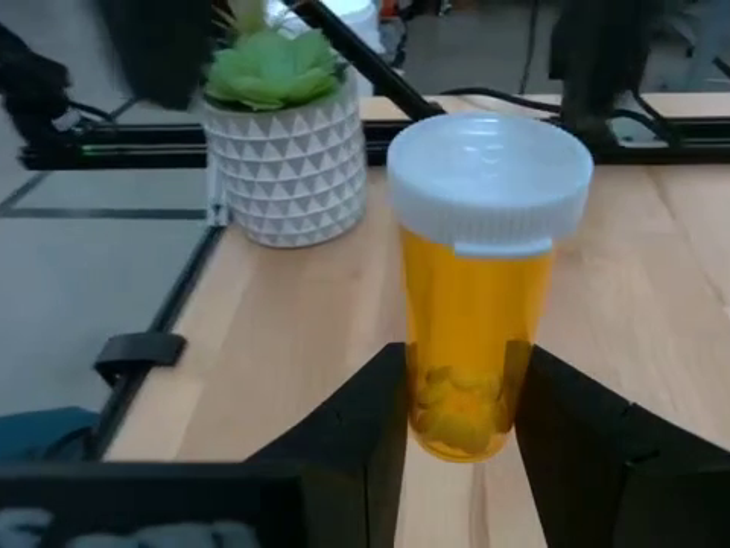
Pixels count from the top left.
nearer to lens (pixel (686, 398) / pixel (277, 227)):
pixel (686, 398)
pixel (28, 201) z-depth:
220.3 centimeters
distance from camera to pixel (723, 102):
57.0 centimeters
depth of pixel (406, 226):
6.4 centimeters
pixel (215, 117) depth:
38.2 centimeters
